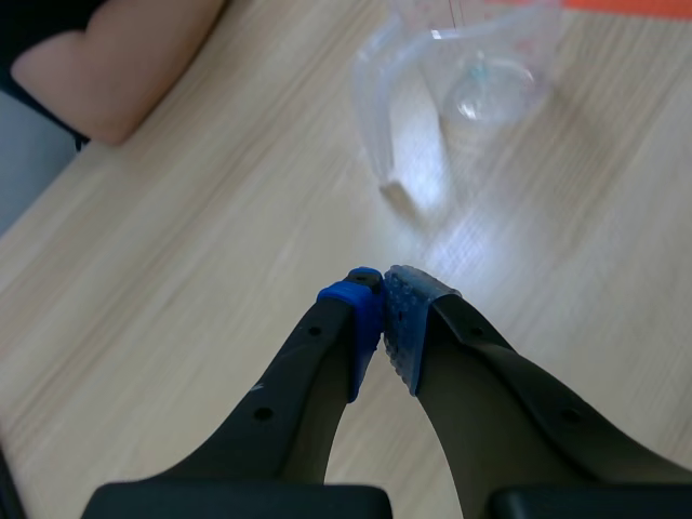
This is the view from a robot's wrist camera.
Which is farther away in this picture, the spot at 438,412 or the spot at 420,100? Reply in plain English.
The spot at 420,100 is the farther one.
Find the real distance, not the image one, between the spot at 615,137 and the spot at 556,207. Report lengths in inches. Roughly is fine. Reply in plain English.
~2 inches
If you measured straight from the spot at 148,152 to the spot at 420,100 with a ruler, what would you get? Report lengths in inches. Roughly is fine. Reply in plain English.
11 inches or so.
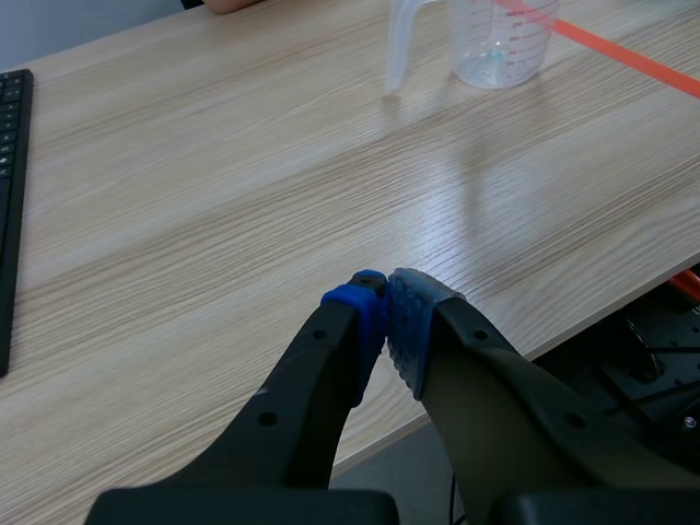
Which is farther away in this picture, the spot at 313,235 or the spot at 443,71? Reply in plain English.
The spot at 443,71 is the farther one.
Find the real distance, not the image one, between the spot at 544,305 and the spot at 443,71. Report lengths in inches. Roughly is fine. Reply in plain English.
~10 inches
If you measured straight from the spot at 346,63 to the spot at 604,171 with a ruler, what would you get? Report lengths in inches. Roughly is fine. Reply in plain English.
10 inches or so.
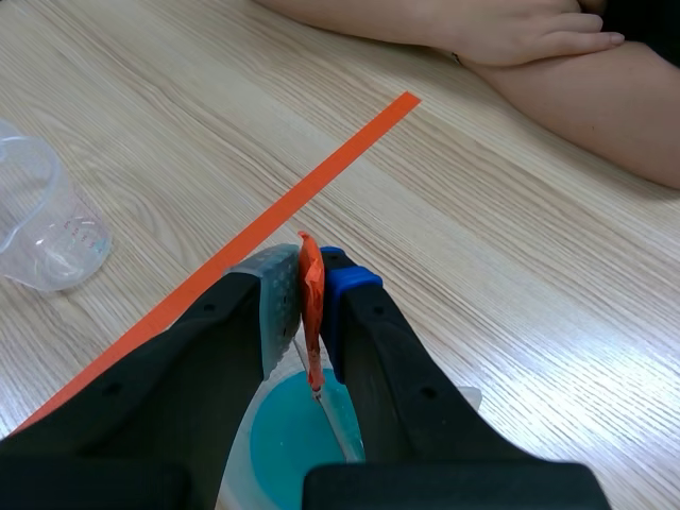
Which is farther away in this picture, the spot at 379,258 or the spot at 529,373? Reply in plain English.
The spot at 379,258 is the farther one.
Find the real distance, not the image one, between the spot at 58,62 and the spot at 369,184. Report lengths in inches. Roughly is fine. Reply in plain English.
~15 inches
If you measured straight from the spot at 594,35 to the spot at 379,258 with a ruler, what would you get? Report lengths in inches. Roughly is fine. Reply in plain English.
9 inches or so.
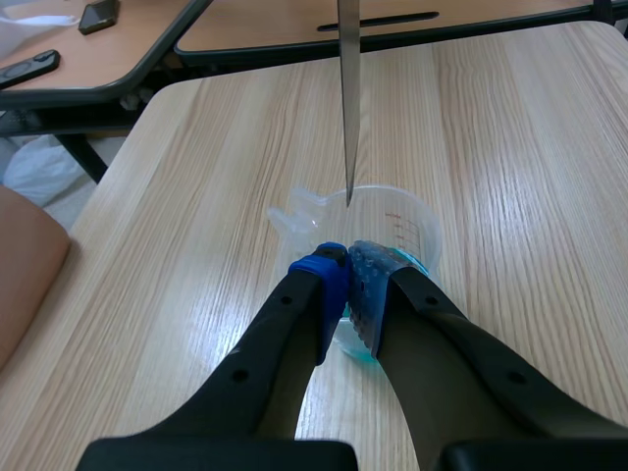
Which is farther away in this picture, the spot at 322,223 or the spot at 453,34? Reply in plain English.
The spot at 453,34 is the farther one.
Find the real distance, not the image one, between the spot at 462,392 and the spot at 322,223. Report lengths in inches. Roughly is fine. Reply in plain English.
~8 inches
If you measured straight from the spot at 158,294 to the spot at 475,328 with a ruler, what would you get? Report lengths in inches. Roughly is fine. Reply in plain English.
13 inches or so.
